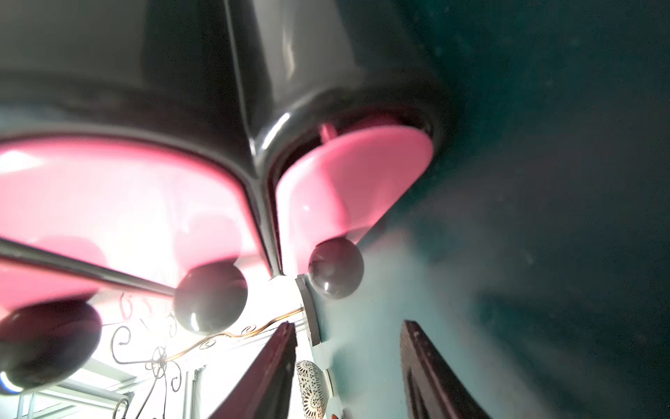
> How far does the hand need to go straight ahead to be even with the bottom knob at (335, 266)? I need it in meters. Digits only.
0.027
